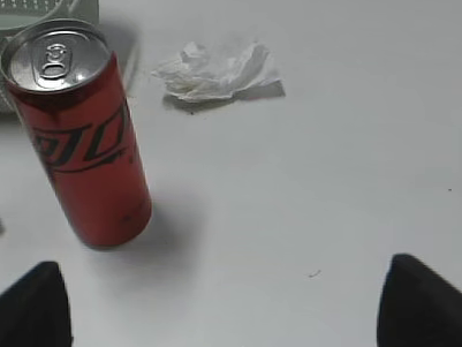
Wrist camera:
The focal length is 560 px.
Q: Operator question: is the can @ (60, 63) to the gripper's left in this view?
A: Yes
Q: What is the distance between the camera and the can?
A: About 0.281 m
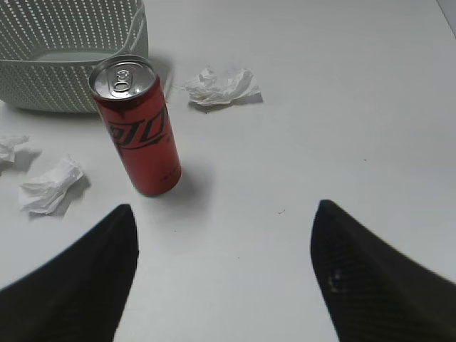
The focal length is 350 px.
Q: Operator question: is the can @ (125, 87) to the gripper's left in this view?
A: Yes
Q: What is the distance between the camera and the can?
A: About 0.280 m
